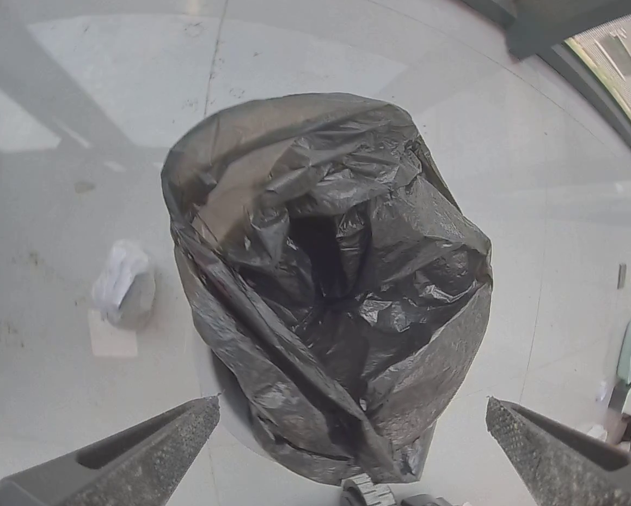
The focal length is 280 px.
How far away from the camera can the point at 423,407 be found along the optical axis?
0.21 meters

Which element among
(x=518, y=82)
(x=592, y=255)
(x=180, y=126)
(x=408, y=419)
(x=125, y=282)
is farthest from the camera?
(x=592, y=255)

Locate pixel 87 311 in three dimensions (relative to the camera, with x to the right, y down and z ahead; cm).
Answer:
(-31.8, 7.6, 33.3)

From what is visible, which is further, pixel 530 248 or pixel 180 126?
pixel 530 248

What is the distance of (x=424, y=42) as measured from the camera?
18.20 inches

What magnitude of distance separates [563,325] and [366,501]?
79.2 centimetres

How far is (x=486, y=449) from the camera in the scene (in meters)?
0.61

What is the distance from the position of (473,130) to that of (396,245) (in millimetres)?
493

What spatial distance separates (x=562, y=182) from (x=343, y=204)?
34.19 inches

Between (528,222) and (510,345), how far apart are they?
0.32 metres

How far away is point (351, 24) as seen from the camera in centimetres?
41.6

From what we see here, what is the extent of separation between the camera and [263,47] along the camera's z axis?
37.8 centimetres

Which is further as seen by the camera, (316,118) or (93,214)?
(93,214)

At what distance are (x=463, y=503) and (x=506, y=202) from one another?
2.932 ft

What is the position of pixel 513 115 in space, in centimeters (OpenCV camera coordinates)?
(46.6, -33.8, 54.8)

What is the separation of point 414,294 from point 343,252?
76 mm

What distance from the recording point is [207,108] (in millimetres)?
365

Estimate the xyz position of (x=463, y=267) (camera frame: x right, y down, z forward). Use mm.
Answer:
(116, 11, 205)

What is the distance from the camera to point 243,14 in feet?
1.19

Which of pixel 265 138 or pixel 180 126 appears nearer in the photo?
pixel 265 138

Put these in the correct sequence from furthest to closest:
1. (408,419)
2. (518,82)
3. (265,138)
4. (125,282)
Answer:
1. (518,82)
2. (125,282)
3. (408,419)
4. (265,138)

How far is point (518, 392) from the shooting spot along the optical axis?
2.055 ft

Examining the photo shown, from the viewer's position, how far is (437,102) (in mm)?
478
